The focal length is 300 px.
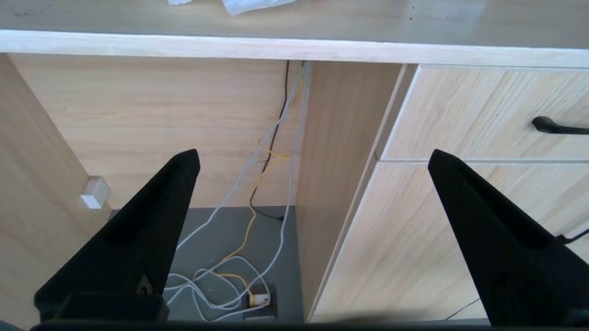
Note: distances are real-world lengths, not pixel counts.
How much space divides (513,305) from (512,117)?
0.35m

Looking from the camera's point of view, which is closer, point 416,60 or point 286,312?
point 416,60

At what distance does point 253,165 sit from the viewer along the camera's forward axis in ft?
3.39

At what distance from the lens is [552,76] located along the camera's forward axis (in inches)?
12.03

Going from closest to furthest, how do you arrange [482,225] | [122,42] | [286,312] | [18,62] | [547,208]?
1. [482,225]
2. [122,42]
3. [547,208]
4. [18,62]
5. [286,312]

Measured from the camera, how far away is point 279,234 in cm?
113.3

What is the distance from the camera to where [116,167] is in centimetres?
100.9

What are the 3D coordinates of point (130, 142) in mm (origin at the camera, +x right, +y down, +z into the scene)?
(-512, -105, 930)

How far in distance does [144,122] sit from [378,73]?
75.4 cm

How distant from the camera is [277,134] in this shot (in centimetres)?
92.7

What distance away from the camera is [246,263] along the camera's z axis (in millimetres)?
1069

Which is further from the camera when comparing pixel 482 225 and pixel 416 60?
pixel 416 60

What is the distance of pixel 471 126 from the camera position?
1.177ft

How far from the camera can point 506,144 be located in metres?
0.39

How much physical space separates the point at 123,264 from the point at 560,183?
1.965ft

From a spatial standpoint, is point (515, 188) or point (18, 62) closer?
point (515, 188)

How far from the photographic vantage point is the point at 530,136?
15.05 inches

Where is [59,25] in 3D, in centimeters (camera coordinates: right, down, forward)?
(-19.5, -12.5, 24.5)

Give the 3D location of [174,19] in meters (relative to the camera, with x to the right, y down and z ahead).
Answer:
(-0.106, -0.137, 0.260)

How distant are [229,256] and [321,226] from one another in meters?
0.52

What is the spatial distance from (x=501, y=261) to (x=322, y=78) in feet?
1.98

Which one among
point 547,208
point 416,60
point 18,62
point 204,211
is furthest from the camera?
point 204,211

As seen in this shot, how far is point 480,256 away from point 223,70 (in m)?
0.77
